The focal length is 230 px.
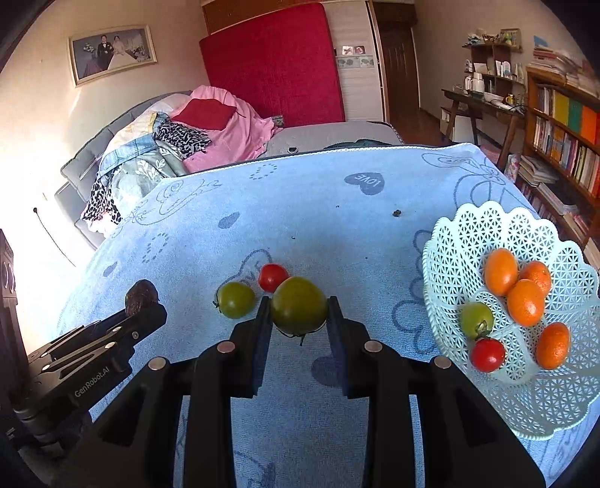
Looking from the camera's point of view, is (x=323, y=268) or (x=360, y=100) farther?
(x=360, y=100)

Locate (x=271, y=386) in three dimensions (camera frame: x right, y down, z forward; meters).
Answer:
(-0.020, 0.107, 0.153)

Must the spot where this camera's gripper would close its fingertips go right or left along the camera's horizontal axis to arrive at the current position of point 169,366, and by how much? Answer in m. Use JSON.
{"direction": "left", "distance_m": 0.046}

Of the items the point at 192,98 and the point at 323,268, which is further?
the point at 192,98

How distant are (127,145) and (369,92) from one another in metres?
2.96

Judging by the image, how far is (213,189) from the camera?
42.1cm

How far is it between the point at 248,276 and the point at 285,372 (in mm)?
116

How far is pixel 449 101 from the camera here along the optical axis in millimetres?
2413

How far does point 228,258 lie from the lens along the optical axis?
27.0 cm

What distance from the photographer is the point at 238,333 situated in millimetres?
89

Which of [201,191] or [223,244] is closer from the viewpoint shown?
[223,244]

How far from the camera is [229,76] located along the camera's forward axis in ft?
8.05

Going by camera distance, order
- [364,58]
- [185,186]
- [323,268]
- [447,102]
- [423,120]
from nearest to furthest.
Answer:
[323,268], [185,186], [364,58], [447,102], [423,120]

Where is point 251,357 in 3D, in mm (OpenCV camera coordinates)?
(-16, 40, 75)

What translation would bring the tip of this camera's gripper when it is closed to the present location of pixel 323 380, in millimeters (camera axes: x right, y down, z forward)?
(18, 63, 21)

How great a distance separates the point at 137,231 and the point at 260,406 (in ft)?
1.27

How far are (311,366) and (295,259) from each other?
0.12 metres

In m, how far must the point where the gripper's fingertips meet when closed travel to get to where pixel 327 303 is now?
0.02

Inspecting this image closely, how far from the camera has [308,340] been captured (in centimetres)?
17.8

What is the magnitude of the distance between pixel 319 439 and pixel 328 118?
3.08 meters

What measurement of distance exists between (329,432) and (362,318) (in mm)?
97

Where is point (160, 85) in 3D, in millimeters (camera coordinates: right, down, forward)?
(-1524, -1794, 1756)

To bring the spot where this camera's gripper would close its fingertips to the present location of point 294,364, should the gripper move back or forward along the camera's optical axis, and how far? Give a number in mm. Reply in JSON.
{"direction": "forward", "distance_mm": 35}

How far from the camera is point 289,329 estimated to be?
10.8 centimetres

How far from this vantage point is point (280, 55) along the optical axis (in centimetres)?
215.5

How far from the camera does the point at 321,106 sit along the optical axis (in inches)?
99.45

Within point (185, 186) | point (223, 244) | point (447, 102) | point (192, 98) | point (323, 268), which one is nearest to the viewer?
point (323, 268)
